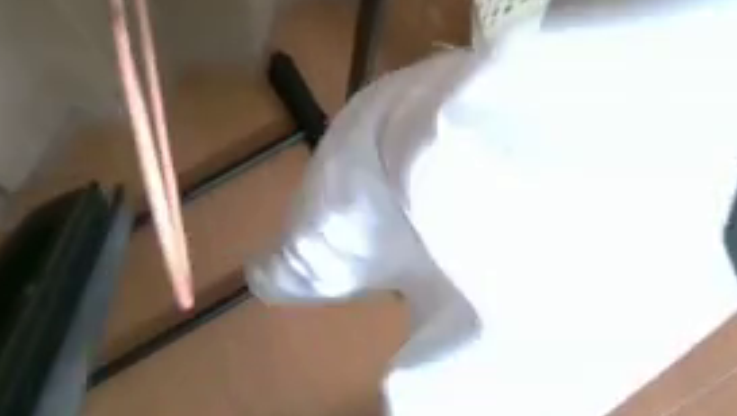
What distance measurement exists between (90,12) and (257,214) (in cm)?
41.9

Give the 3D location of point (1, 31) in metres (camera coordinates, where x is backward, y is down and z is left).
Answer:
(-0.974, -0.194, 0.401)

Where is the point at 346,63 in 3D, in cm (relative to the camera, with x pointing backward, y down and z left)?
(-134.2, -21.8, 3.2)

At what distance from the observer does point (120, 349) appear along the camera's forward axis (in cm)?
122.5

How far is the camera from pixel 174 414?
1.219 m

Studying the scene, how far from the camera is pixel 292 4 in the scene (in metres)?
1.359

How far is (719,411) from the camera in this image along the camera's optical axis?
4.175 feet

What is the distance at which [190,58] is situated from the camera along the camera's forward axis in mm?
1324

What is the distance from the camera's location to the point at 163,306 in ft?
4.083

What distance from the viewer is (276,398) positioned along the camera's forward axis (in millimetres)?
1233

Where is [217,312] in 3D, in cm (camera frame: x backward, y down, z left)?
(-124.7, 14.5, 21.3)

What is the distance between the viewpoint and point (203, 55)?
1.302 meters

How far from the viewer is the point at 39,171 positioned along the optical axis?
127.4 centimetres
